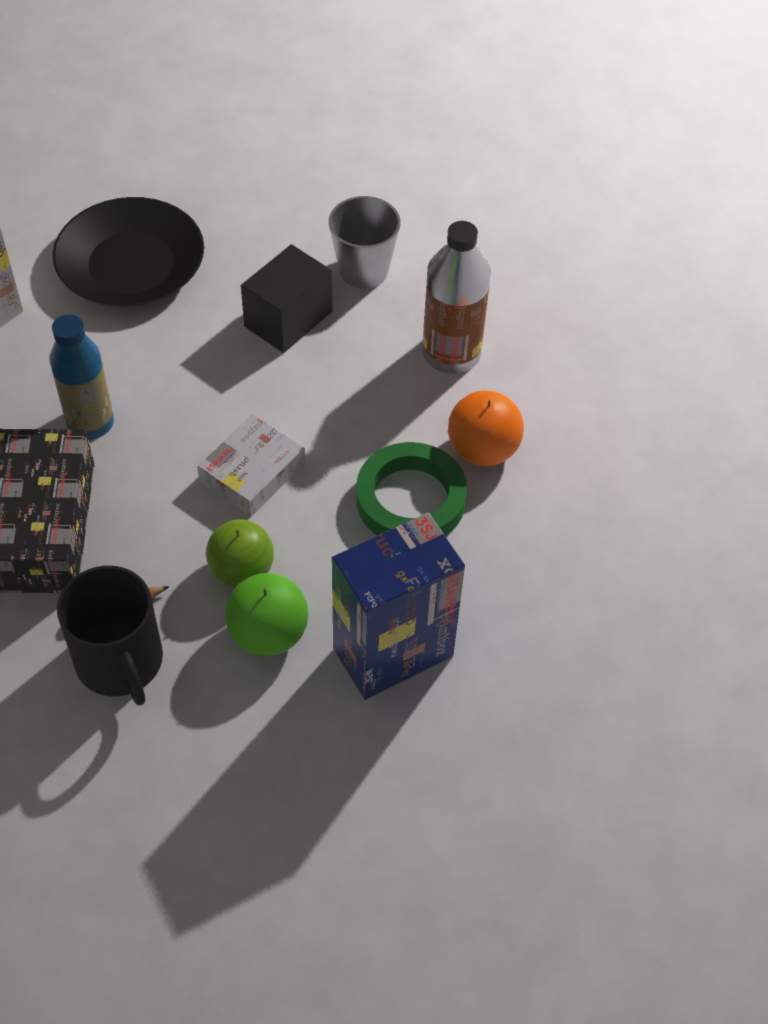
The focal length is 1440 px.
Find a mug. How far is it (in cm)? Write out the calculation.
Pixel: (107, 619)
Endpoints: (95, 567), (123, 695)
Apparent size = sqrt((123 - 95)^2 + (695 - 567)^2) = 131 px
Physical size: about 12.3 cm
Distance = focal length * physical size / apparent size = 1440 * 12.3 / 131 = 135.2 cm
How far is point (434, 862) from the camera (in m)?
1.25
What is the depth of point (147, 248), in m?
1.65
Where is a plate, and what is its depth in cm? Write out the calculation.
Pixel: (128, 251)
Endpoints: (53, 251), (203, 251)
Apparent size = 203 - 53 = 150 px
Physical size: about 16.8 cm
Distance = focal length * physical size / apparent size = 1440 * 16.8 / 150 = 161.3 cm
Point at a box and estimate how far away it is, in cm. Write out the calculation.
Pixel: (251, 464)
Endpoints: (220, 495), (282, 433)
Apparent size = sqrt((282 - 220)^2 + (495 - 433)^2) = 88 px
Physical size: about 9.1 cm
Distance = focal length * physical size / apparent size = 1440 * 9.1 / 88 = 148.9 cm
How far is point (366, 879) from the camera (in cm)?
124.2
